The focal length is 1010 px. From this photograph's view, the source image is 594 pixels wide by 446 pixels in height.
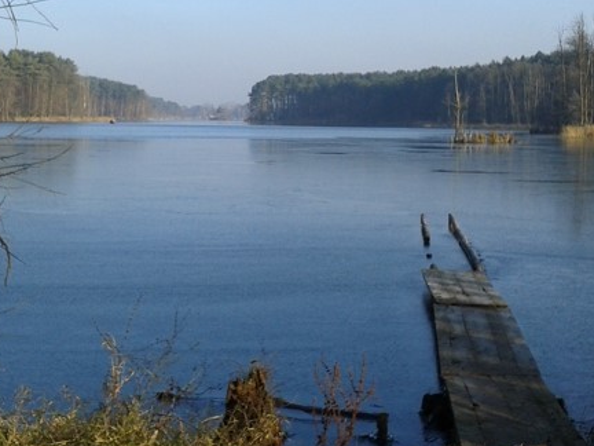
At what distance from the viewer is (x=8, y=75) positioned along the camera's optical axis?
606 cm

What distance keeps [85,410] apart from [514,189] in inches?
1079

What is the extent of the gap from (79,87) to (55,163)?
30.6 m

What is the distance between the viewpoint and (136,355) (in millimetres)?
10433

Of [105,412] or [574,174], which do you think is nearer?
[105,412]

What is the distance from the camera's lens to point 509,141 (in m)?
69.1

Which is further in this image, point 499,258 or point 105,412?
point 499,258

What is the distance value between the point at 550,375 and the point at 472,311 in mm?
2940

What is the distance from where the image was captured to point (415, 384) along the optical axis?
10.7m

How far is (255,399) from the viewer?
655 centimetres

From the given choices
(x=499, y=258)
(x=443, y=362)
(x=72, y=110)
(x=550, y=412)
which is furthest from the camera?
(x=72, y=110)

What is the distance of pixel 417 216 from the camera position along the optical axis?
2620 cm

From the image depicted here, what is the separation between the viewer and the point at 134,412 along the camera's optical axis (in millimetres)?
5608

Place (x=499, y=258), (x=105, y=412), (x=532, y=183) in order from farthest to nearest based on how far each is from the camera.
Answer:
(x=532, y=183)
(x=499, y=258)
(x=105, y=412)

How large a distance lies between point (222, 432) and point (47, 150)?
43114 millimetres

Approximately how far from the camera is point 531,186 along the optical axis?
34028 millimetres

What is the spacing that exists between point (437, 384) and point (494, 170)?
32860mm

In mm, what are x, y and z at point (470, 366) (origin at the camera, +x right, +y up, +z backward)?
(1785, -1470, -10649)

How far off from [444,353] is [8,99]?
7.05 meters

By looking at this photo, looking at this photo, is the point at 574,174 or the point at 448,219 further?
the point at 574,174

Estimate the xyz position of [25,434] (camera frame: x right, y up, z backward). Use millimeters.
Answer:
(-1466, -1136, -5468)

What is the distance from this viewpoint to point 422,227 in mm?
22120

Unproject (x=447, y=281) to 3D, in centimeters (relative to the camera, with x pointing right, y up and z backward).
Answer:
(234, -90, -1599)
